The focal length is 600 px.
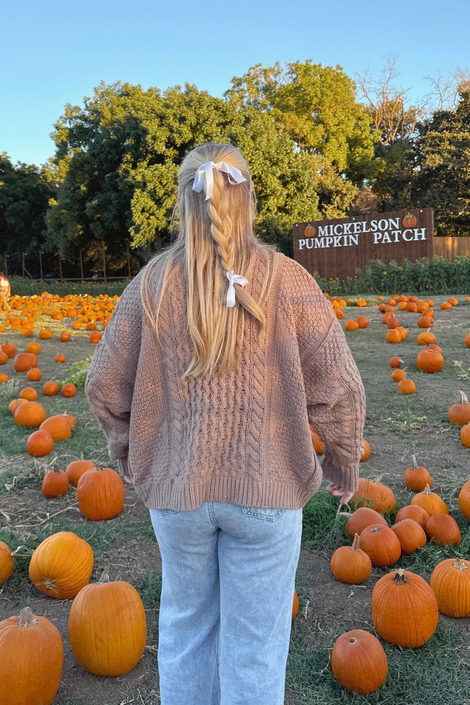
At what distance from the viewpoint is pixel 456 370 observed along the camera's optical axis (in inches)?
275

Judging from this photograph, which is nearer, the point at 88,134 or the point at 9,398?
the point at 9,398

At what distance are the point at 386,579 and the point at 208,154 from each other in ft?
6.83

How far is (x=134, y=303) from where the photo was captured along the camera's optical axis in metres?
1.79

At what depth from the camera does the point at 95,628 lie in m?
2.53

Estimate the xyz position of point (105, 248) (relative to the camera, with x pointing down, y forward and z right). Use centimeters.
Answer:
(-577, 3328, -713)

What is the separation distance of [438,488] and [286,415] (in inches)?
107

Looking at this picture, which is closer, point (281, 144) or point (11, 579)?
point (11, 579)

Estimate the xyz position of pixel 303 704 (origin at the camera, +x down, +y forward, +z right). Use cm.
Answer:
(138, 236, 27)

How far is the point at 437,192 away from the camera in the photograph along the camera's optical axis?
98.2 feet

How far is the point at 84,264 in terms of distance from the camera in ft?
120

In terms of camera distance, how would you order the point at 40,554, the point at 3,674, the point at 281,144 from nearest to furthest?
the point at 3,674 → the point at 40,554 → the point at 281,144

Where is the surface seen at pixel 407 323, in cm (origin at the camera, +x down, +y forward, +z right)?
(-46, 980, 279)

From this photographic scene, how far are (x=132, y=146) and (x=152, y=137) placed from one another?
1372mm

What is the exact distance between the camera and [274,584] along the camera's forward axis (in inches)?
66.2

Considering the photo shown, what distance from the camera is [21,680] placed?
2.27m

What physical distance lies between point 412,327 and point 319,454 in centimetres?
554

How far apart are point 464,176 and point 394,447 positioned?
27191 mm

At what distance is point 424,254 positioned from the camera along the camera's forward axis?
56.8 ft

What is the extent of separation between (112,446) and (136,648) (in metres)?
1.08

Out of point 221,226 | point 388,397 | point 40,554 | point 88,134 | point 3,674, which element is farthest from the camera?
point 88,134

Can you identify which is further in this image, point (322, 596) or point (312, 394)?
point (322, 596)

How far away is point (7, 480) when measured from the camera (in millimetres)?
4623
